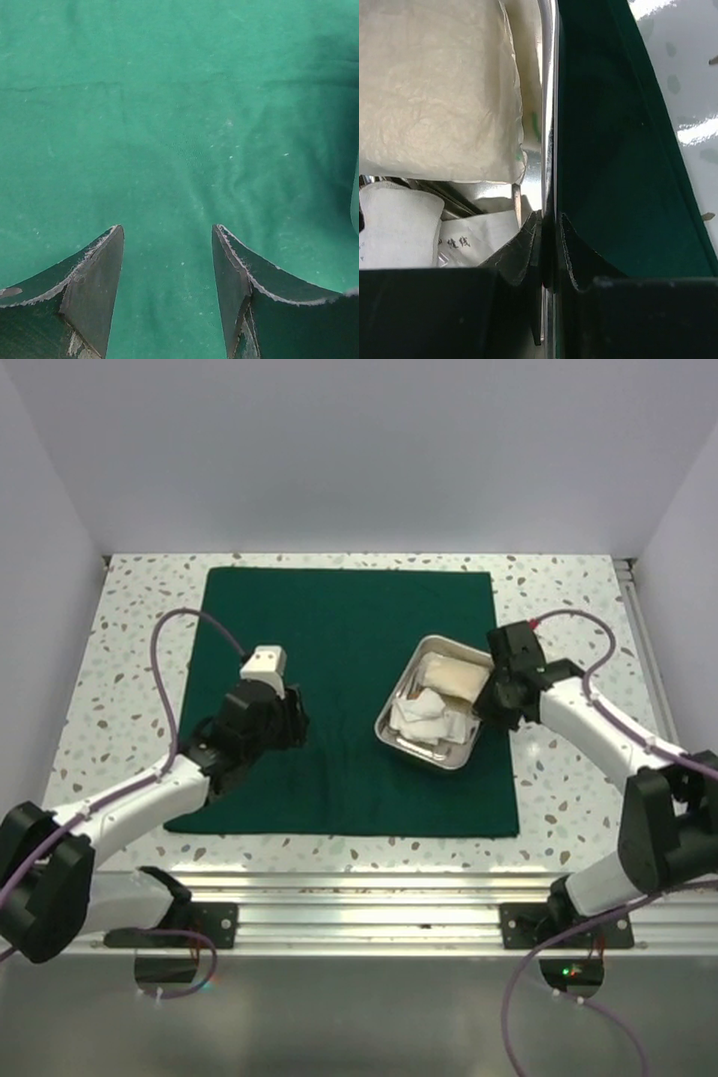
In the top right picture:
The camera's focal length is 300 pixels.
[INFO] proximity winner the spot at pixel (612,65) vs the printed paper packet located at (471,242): the printed paper packet located at (471,242)
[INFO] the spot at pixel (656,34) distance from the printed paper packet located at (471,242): 15.5 cm
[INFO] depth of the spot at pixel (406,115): 11.5 cm
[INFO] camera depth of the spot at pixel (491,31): 11.6 cm
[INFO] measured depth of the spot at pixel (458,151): 11.5 cm
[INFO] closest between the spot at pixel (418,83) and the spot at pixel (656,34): the spot at pixel (418,83)
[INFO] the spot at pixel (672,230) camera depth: 21.0 cm
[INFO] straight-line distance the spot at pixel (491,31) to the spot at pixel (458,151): 4.9 cm
